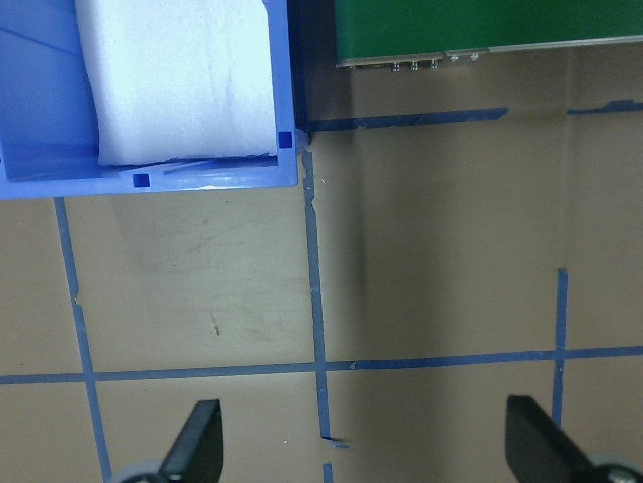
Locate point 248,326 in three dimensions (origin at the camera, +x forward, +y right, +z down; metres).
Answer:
(0.472, -0.077, 0.084)

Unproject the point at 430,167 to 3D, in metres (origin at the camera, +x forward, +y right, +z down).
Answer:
(0.435, 0.099, -0.071)

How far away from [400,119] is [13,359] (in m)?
0.462

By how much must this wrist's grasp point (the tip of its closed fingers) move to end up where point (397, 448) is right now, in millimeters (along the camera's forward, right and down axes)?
(337, 66, 161)

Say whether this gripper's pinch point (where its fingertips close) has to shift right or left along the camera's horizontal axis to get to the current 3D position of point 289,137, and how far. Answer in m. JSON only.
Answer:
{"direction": "left", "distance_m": 0.034}

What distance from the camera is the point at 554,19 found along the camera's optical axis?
338 millimetres

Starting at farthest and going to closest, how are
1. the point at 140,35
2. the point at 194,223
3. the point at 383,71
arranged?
the point at 194,223, the point at 383,71, the point at 140,35

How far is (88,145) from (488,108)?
1.158 ft

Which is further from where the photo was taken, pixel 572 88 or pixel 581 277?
pixel 581 277

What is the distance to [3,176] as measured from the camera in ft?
0.994

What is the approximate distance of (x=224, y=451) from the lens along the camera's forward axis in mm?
503

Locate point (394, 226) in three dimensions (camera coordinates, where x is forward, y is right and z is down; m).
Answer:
(0.447, 0.067, -0.016)

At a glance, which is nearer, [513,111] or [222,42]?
[222,42]

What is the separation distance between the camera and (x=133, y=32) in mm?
384

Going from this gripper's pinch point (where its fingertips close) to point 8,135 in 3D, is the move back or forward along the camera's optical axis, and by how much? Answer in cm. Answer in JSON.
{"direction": "forward", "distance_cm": 14.6}

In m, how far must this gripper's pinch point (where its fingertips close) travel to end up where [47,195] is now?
0.259

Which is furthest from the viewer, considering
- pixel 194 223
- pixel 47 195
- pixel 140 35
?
pixel 194 223

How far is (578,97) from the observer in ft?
1.374

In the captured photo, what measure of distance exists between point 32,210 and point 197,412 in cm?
40.6

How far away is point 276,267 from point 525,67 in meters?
0.292

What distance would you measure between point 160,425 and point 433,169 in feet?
1.270

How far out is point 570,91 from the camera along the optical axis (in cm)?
41.8

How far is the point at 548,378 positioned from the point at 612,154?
229 millimetres

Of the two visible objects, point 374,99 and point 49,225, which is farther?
point 49,225

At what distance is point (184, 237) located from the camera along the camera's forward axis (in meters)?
0.454

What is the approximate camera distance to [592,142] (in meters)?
0.427

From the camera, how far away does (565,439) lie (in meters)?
0.119
